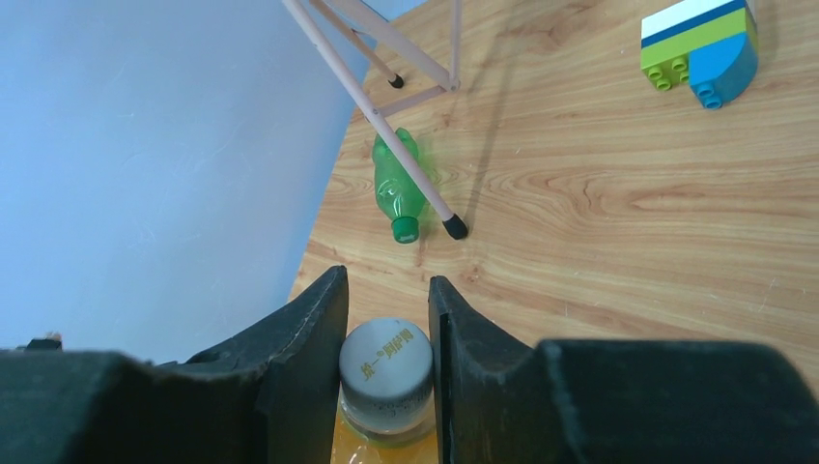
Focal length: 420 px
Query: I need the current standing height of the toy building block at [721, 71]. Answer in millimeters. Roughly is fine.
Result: approx. 32 mm
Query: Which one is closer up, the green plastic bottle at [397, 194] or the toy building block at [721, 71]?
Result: the toy building block
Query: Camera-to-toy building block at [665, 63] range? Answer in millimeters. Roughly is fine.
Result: approx. 302 mm
